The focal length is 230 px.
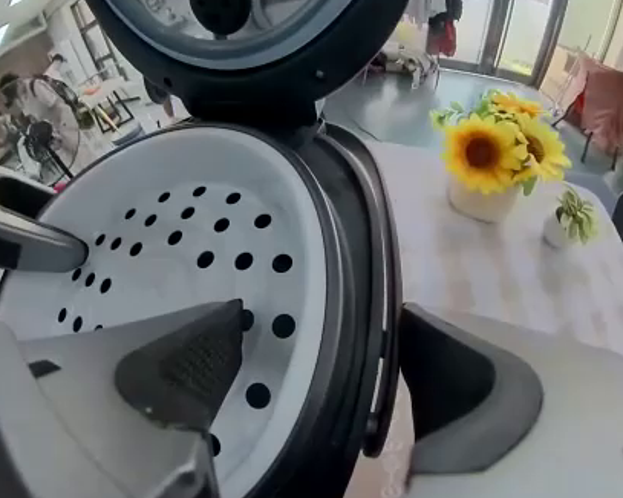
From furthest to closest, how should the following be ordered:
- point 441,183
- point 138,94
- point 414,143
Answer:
point 138,94 → point 414,143 → point 441,183

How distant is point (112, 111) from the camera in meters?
2.862

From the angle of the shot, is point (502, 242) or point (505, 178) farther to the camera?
point (502, 242)

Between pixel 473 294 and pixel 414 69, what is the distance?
2.593 meters

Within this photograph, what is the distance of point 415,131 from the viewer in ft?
5.047

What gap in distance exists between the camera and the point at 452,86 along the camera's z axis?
1.853m

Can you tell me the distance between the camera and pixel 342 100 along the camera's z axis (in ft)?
5.965

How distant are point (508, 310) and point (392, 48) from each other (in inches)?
109.51

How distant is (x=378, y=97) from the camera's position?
1812 mm

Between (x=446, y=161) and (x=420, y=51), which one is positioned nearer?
(x=446, y=161)

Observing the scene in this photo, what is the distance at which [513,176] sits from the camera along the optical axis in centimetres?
19.2

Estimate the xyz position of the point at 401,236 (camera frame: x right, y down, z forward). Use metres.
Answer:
(0.122, -0.014, 0.301)

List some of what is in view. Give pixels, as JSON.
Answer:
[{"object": "tray", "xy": [170, 252]}]

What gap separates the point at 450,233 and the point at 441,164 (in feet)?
0.474

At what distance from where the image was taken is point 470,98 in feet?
5.632

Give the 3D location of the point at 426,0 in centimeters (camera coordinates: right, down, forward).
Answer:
(107.1, -221.8, 121.3)

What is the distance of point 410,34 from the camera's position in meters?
1.823

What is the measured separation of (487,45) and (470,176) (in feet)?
10.868
